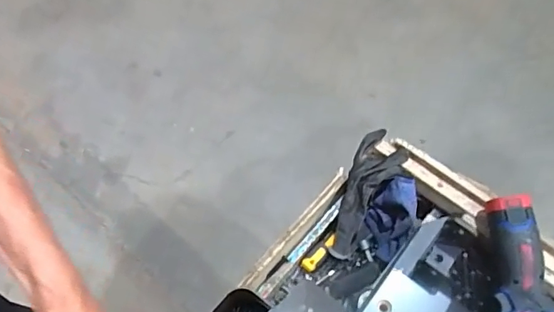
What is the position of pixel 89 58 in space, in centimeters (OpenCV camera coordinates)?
(-60.6, -31.5, 158.4)

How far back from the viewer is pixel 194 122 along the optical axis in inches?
58.54

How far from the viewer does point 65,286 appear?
381 mm

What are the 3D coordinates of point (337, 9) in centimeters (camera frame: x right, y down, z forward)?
(21.1, -51.7, 172.6)

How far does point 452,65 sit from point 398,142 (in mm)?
1043

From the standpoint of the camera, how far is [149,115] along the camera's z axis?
4.954 ft

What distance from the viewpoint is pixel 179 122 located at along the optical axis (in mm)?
1495

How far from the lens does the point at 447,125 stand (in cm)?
151.1

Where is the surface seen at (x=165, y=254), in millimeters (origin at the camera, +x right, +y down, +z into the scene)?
(-286, 252, 1260)

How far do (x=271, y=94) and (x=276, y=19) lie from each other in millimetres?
299

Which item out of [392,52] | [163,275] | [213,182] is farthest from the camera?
[392,52]

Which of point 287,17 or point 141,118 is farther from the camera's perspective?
point 287,17

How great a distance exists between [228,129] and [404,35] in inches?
27.77

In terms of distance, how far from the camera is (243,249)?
4.097 ft

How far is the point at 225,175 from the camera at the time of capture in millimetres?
1471

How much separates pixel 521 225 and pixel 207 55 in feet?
4.00

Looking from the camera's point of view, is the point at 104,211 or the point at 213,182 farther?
the point at 213,182

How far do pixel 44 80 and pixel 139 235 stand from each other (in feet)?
2.11

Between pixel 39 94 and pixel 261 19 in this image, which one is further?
pixel 261 19

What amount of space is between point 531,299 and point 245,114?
1075 mm

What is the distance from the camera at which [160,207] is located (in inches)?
51.61

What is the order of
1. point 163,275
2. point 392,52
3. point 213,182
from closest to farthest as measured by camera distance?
point 163,275
point 213,182
point 392,52

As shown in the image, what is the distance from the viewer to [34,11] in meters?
1.62
